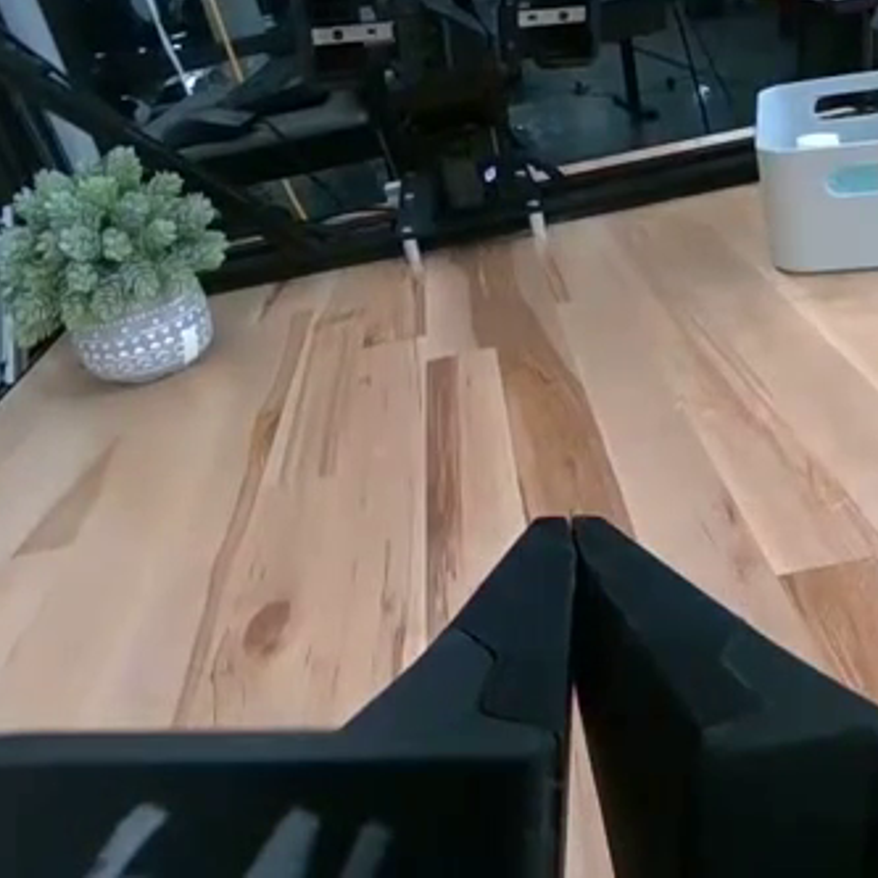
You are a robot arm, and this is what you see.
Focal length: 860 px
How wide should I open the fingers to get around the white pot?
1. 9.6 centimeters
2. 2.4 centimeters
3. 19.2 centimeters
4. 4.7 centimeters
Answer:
4
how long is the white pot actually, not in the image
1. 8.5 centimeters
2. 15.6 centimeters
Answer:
1
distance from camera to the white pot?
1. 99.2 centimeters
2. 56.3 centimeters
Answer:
2
